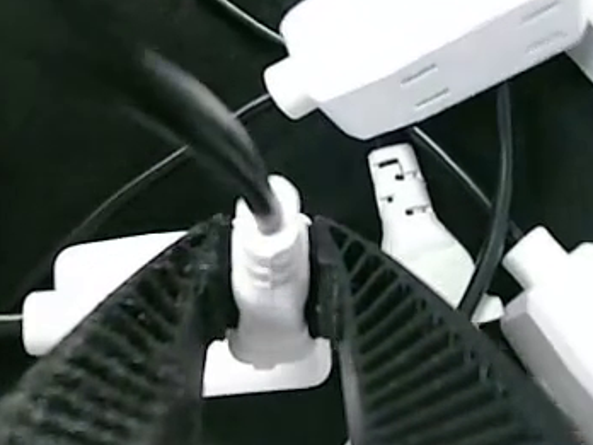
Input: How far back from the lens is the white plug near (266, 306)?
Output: roughly 12.3 centimeters
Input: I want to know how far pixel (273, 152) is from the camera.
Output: roughly 15.9 centimeters
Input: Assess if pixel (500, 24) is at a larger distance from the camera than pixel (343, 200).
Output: no
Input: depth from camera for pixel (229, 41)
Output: roughly 16.1 centimeters
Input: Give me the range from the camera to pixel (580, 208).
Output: roughly 15.4 centimeters
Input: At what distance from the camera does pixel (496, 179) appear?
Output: roughly 15.5 centimeters
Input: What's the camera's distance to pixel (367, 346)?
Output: roughly 10.5 centimeters
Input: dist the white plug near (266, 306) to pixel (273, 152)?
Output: roughly 4.5 centimeters
